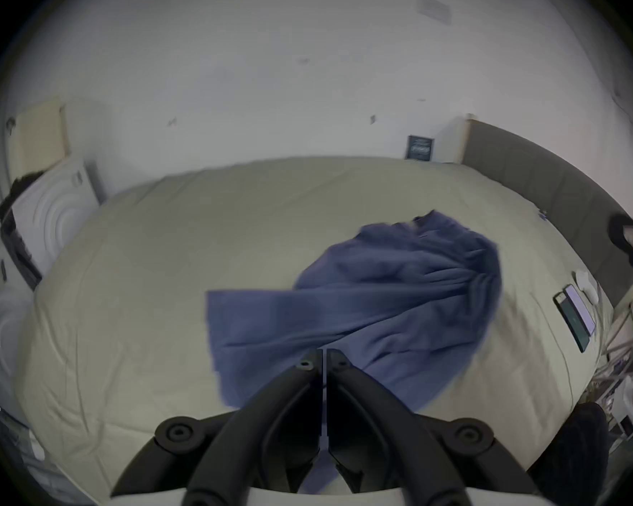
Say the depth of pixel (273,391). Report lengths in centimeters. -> Approximately 7cm.
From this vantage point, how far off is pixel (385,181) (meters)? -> I'd estimate 0.52m.
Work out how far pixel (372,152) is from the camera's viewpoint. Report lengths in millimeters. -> Roughly 773mm.
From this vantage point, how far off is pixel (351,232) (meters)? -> It's 0.34m away.
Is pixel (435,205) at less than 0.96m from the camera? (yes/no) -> Yes
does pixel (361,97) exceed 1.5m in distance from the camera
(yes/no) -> No
